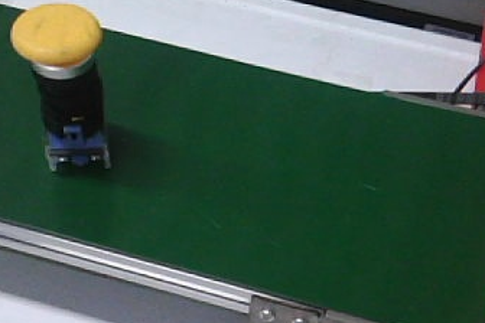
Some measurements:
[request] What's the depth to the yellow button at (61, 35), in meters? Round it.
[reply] 0.30
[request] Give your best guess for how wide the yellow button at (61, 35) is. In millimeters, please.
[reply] 37
